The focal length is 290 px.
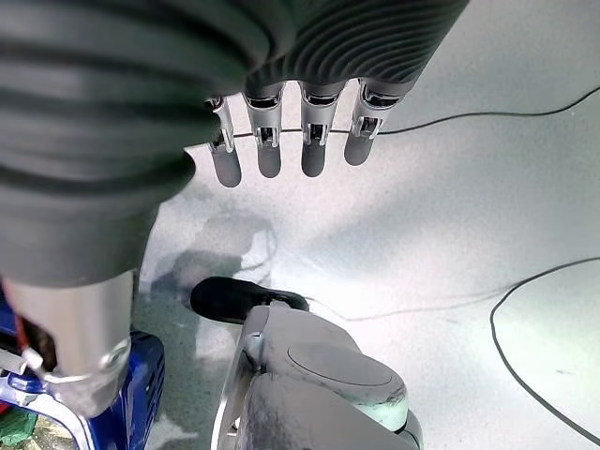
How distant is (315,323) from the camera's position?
260 millimetres

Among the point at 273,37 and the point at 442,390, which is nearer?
the point at 273,37

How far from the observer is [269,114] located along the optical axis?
0.486 feet

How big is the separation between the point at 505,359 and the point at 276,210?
51.1cm

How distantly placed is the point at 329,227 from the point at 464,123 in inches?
13.46

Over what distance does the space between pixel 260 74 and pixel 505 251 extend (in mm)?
654

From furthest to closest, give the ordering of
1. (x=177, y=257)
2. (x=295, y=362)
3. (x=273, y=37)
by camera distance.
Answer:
(x=177, y=257), (x=295, y=362), (x=273, y=37)

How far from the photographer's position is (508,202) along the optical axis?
57.8 centimetres

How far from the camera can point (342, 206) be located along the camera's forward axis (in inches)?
21.57

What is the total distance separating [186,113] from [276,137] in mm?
120

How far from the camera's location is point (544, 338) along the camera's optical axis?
1.856ft

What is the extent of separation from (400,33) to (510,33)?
79.4cm

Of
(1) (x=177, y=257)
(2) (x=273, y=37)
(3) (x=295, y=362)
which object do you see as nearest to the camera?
(2) (x=273, y=37)

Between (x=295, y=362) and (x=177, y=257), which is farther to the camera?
(x=177, y=257)

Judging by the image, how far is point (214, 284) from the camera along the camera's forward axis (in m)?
0.463

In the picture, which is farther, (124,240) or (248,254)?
(248,254)

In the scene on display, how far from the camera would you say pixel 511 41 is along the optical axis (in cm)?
61.1

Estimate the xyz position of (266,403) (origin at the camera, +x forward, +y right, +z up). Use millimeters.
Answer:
(113, -7, -64)

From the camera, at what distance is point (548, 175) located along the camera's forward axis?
1.955ft

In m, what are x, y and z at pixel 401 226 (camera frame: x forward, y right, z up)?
(0.552, 0.215, 0.020)

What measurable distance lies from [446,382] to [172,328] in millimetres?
501

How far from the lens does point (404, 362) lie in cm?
53.9

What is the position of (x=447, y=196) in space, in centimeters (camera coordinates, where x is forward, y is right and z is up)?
(56.6, 30.7, 7.7)
